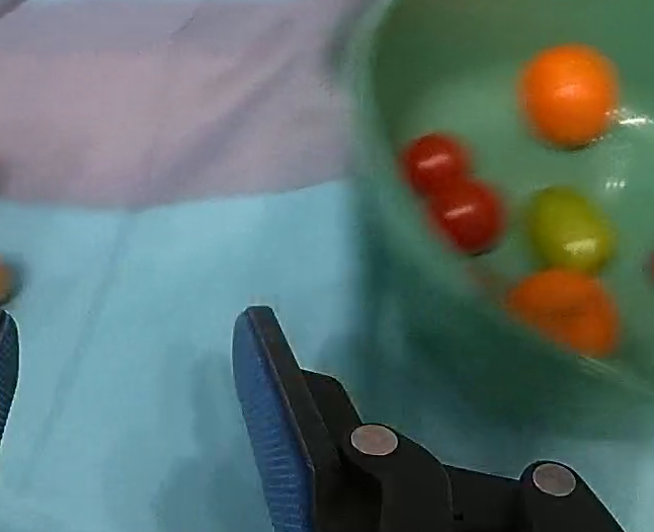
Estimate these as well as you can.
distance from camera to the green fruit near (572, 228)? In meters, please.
0.221
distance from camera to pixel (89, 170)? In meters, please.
0.252
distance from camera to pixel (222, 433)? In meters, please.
0.183
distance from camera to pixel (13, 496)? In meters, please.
0.174
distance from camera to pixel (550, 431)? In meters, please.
0.192
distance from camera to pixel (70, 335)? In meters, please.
0.211
